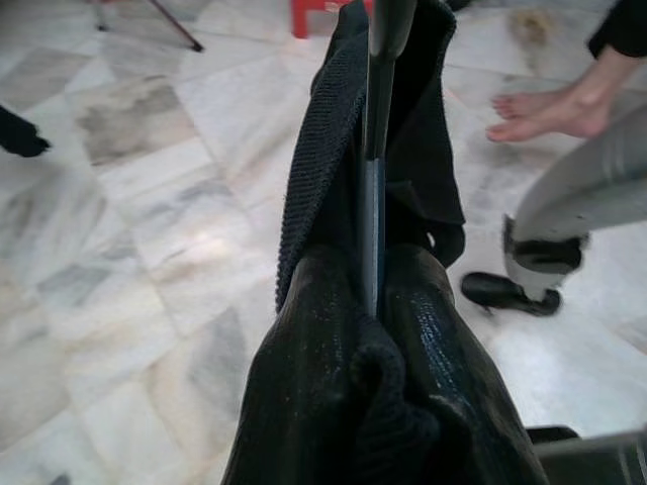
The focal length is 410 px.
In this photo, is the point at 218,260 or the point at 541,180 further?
the point at 218,260

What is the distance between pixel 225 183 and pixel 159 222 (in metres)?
0.20

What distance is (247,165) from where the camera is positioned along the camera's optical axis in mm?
1073

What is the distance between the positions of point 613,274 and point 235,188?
2.887ft

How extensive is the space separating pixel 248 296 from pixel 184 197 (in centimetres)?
33.3

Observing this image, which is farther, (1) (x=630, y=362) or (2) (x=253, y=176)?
(2) (x=253, y=176)

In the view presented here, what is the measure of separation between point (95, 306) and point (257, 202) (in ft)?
1.51

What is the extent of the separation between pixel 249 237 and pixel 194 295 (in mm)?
184

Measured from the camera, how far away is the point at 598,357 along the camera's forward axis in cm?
79.1

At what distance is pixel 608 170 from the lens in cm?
36.8

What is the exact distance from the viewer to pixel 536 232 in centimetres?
49.5

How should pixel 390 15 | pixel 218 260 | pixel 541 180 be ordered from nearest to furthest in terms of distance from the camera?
pixel 390 15 → pixel 541 180 → pixel 218 260

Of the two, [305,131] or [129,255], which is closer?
[305,131]

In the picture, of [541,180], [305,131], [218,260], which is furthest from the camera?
[218,260]

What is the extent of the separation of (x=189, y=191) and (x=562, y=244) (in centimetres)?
87.3

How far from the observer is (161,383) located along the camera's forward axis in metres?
0.88

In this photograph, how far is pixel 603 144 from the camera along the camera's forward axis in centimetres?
37.8

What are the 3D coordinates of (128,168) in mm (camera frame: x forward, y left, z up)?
(1124, 558, 194)

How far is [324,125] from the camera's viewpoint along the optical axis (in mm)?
105

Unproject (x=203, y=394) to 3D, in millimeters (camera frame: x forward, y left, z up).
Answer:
(854, 267, -329)

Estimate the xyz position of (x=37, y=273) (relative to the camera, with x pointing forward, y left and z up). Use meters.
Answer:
(1.031, 0.746, -0.090)

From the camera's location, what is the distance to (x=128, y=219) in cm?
105.5

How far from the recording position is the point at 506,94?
3.508 ft
